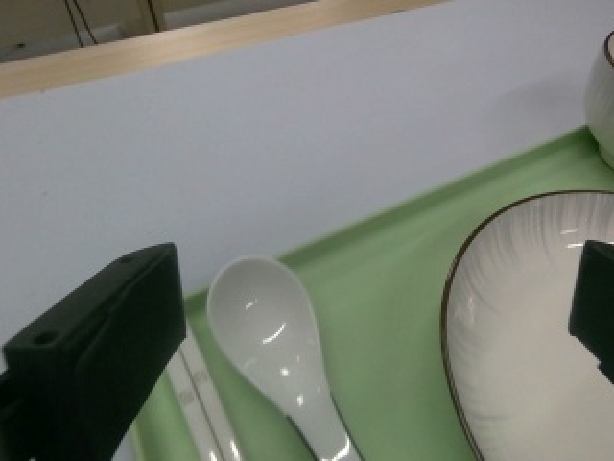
depth to the white spoon at (x=277, y=346)	17.2 cm
the ribbed plate at (x=545, y=317) depth	19.1 cm
estimated 3D distance, the white spoon at (x=277, y=346) to the ribbed plate at (x=545, y=317)	12.8 cm
farther-by pixel (x=304, y=66) vs pixel (x=451, y=256)	11.9 cm
pixel (x=192, y=396) → pixel (x=269, y=377) length	3.2 cm
Euclidean distance pixel (x=156, y=358) to pixel (x=304, y=66)	29.7 cm
pixel (x=192, y=396) distance from viewpoint	16.9 cm
